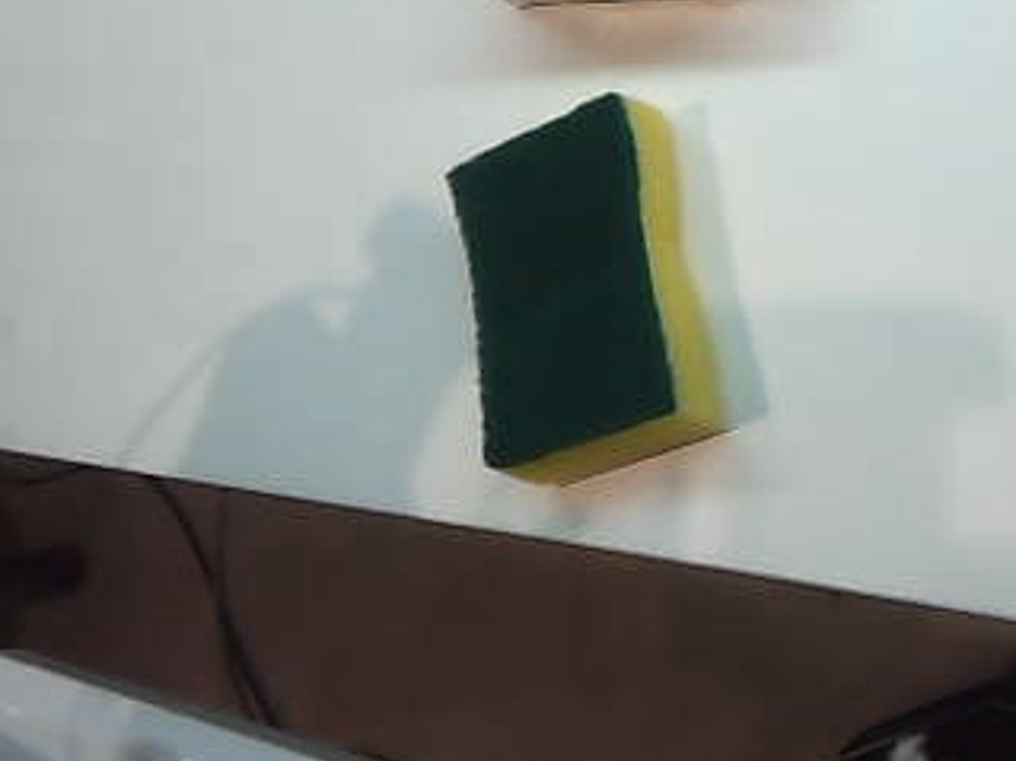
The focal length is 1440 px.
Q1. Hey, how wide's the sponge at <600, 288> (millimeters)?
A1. 74mm

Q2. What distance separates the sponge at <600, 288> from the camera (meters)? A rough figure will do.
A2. 0.43m

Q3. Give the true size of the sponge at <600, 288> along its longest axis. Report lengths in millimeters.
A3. 110mm

